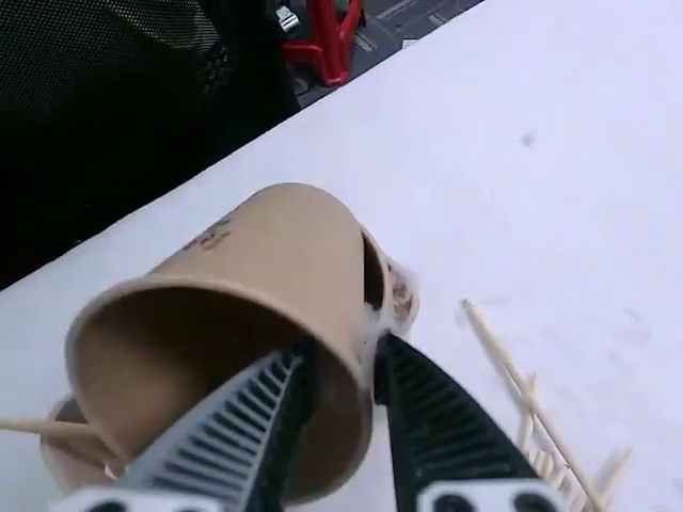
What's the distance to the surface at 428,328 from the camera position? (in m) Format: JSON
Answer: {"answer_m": 0.35}
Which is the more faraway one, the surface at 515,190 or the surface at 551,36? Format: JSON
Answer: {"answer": "surface at 551,36"}
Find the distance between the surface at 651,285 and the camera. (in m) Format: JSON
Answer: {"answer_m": 0.34}
